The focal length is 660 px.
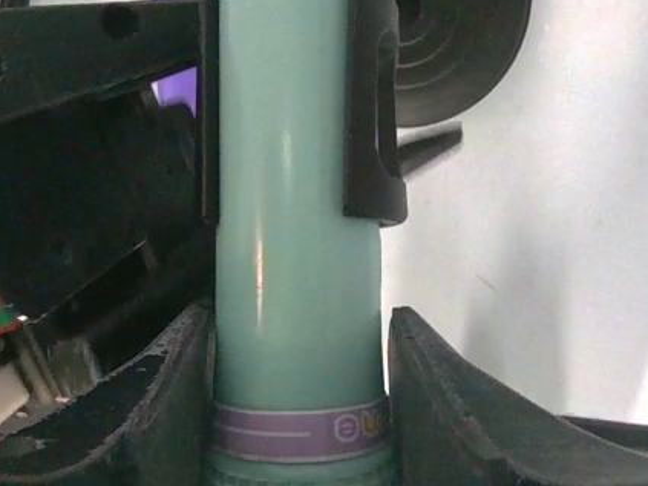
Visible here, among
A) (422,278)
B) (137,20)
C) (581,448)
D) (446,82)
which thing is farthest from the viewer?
(422,278)

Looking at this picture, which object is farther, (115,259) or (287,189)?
(115,259)

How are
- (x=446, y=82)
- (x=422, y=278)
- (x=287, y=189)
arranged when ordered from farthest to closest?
(x=422, y=278)
(x=446, y=82)
(x=287, y=189)

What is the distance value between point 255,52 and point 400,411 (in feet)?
0.229

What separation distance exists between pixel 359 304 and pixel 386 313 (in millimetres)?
252

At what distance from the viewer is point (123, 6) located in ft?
0.460

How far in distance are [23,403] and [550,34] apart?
0.871ft

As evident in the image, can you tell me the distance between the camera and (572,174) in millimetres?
324

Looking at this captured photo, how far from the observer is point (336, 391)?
0.122 meters

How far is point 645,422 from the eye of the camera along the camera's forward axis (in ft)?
1.209

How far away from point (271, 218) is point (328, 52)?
33 mm

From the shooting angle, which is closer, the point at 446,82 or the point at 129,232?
the point at 129,232

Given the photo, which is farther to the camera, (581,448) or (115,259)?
(115,259)

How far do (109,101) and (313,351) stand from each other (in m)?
0.075

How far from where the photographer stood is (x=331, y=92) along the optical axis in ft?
0.405

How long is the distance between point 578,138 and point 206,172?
9.47 inches

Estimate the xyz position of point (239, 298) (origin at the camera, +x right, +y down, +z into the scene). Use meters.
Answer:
(-0.016, 0.010, 0.124)

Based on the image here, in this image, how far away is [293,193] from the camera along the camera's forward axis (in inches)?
4.77

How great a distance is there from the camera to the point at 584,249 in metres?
0.338

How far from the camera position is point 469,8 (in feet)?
0.956

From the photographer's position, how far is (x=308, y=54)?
0.401 feet

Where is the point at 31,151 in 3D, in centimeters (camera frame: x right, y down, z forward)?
(-6.1, -1.9, 13.6)

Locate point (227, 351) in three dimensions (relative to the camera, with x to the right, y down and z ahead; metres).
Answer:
(-0.018, 0.021, 0.125)
